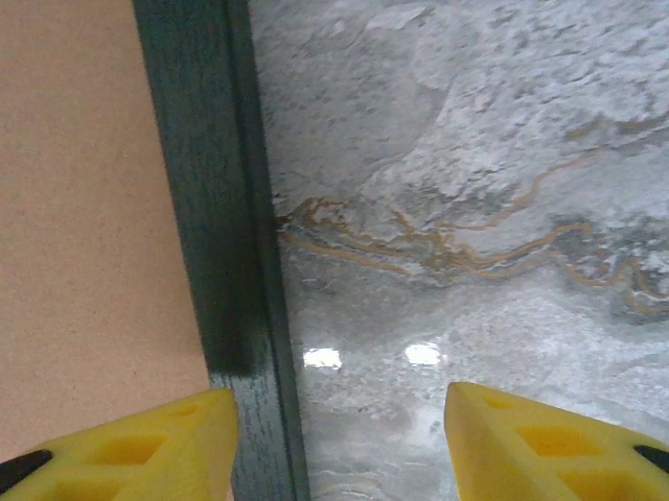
* **lens-to-surface at (x=169, y=214) distance (inches):** 4.5
* **distance between the surface at (x=169, y=214) and the brown backing board at (x=74, y=208) (inches):** 1.1
* **d(the surface at (x=218, y=374), the surface at (x=322, y=254)) (inches):** 1.7
* **the brown backing board at (x=74, y=208) z distance from camera (inches):** 4.5
